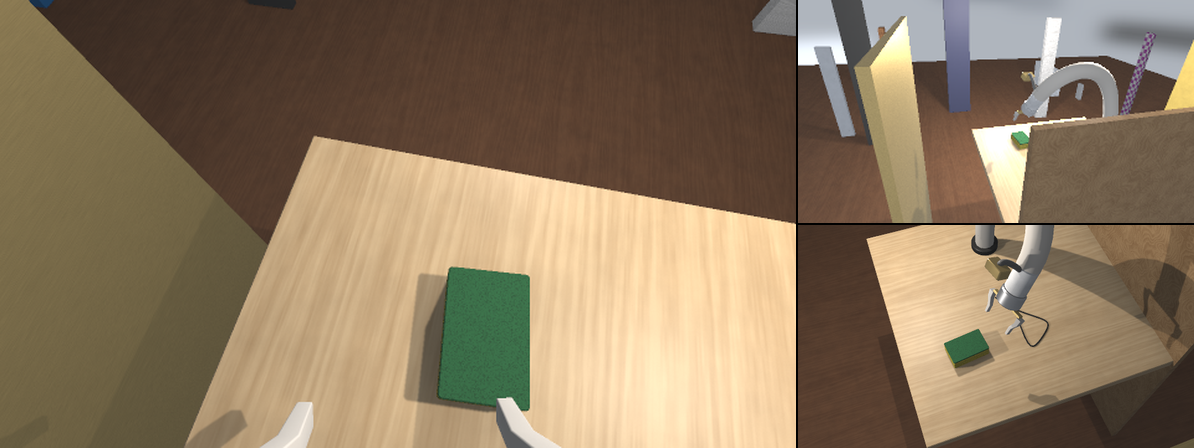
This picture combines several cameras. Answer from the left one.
> Estimate how far the sponge sits to the left or right of the gripper tips. Tell me briefly.
2.7 inches to the right or so.
> How far should the end effector advance along its axis to be level with the sponge? Answer in a sentence.
It's 6.2 inches.
